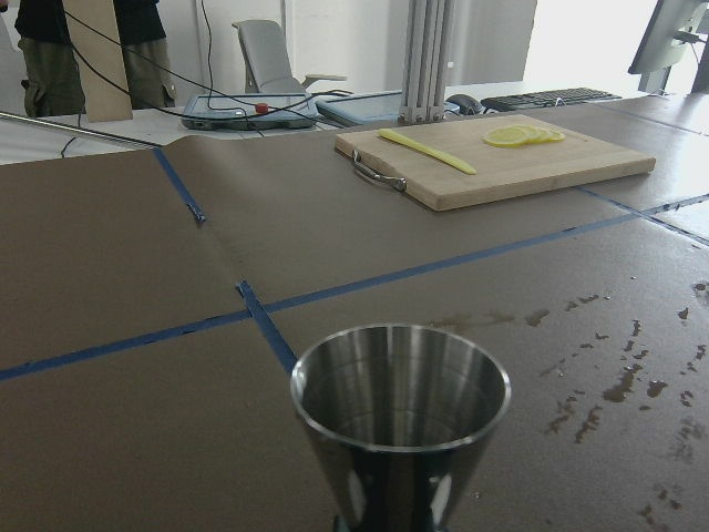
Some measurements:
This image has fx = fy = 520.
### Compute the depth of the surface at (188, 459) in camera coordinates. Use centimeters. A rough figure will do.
Estimated at 24 centimeters.

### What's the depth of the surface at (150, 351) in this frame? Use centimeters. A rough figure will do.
Approximately 31 centimeters.

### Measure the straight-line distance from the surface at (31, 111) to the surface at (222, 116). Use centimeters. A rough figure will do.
I get 70 centimeters.

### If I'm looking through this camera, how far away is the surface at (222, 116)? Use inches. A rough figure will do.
I'd say 43 inches.

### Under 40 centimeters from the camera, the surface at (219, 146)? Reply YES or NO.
NO

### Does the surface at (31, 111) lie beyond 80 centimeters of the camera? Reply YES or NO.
YES

